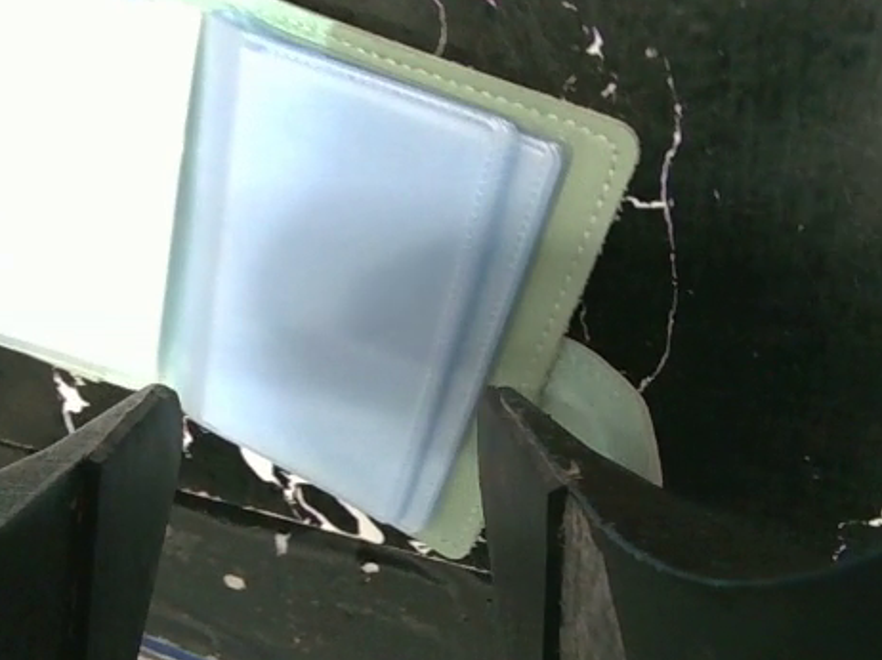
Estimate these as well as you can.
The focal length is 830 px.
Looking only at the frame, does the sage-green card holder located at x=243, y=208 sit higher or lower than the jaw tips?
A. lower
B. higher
B. higher
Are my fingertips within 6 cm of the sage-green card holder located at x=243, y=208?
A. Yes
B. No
A. Yes
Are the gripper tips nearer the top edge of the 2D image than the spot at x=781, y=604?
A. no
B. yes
B. yes
